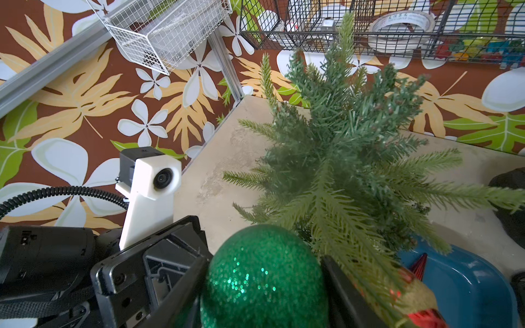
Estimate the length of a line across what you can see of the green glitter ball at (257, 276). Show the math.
Real size ~ 4.8 cm
Endpoints: (207, 276), (322, 276)
Apparent size = 322 - 207 = 115 px
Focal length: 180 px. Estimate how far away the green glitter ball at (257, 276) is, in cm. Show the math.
Distance = focal length * real size / apparent size = 180 * 4.8 / 115 = 7.5 cm
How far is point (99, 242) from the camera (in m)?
0.208
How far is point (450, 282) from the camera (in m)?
0.340
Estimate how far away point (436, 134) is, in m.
0.501
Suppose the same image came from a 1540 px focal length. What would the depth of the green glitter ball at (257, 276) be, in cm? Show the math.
Distance = focal length * real size / apparent size = 1540 * 4.8 / 115 = 64.3 cm
